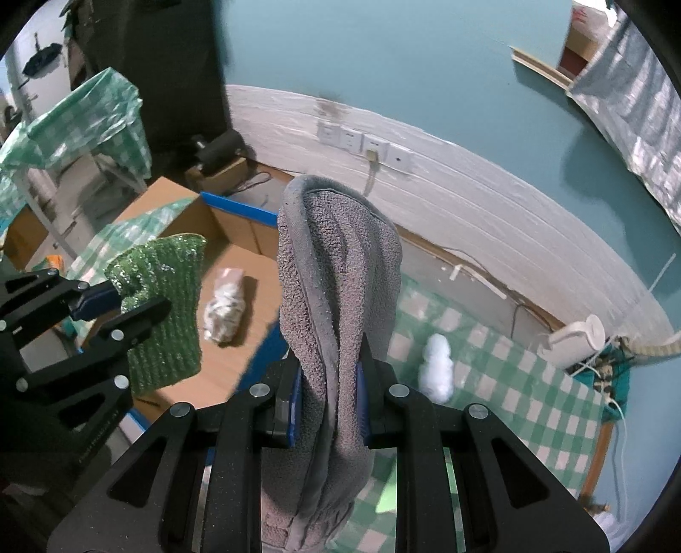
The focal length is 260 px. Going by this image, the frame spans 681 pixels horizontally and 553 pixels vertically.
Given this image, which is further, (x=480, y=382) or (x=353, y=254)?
(x=480, y=382)

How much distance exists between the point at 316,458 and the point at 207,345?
30.6 centimetres

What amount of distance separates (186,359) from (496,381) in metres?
0.404

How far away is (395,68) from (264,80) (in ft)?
1.616

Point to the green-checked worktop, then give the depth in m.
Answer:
(511, 383), 0.315 m

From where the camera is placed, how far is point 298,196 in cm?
9.6

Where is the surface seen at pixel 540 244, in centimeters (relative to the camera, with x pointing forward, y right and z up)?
(59.1, 62.6, 9.2)

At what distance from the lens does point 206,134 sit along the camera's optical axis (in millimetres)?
917

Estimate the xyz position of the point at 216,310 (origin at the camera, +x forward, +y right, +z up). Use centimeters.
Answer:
(32.3, -15.0, -4.6)

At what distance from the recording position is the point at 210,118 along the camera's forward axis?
88.1 centimetres

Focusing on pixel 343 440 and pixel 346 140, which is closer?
pixel 343 440

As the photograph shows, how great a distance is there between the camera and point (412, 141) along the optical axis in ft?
2.106

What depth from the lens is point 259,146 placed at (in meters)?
1.018

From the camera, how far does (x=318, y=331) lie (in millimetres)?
92

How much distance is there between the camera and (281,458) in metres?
0.082

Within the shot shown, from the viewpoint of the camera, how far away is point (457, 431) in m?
0.061

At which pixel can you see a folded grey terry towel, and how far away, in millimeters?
[341,272], 104 millimeters

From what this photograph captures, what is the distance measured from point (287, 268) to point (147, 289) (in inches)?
3.80

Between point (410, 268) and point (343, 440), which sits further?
point (410, 268)
